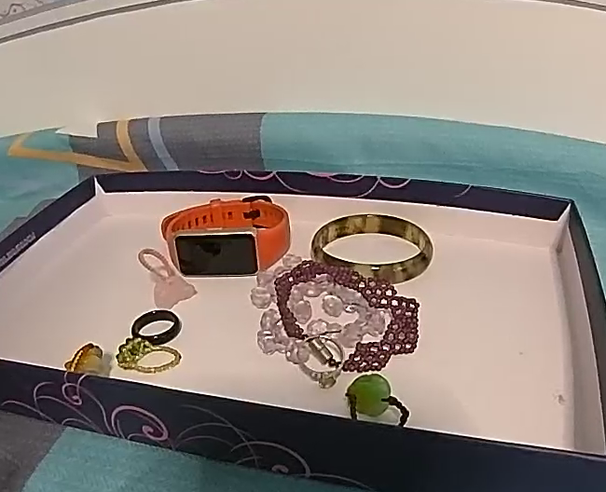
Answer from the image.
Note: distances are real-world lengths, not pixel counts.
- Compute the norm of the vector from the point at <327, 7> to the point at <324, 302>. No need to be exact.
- 9 inches.
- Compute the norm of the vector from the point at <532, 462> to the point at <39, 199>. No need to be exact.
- 17 inches.
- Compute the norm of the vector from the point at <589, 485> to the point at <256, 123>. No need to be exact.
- 13 inches.
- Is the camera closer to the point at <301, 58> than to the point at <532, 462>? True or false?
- False.
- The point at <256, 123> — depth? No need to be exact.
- 16 inches.
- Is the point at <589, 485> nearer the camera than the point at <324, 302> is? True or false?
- True.
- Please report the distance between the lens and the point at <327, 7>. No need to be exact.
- 15 inches.
